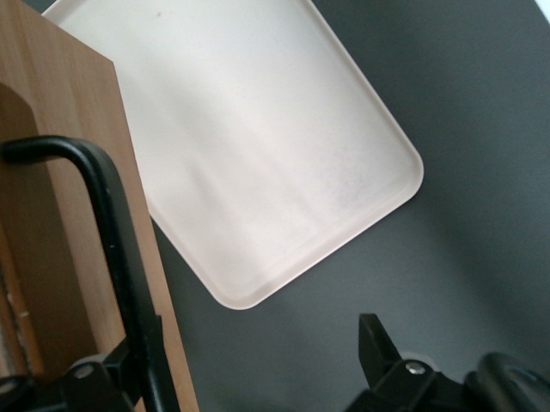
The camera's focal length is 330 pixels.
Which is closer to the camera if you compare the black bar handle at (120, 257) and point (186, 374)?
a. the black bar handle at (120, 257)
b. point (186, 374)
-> a
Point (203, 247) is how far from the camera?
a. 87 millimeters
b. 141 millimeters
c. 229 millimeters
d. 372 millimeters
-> d
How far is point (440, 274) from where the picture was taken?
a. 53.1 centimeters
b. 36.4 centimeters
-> b
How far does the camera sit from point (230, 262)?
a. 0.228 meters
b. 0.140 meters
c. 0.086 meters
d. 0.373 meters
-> d
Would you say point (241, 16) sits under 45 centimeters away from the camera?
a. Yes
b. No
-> a
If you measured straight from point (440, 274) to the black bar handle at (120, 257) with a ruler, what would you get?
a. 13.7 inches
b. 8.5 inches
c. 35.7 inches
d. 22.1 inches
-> a
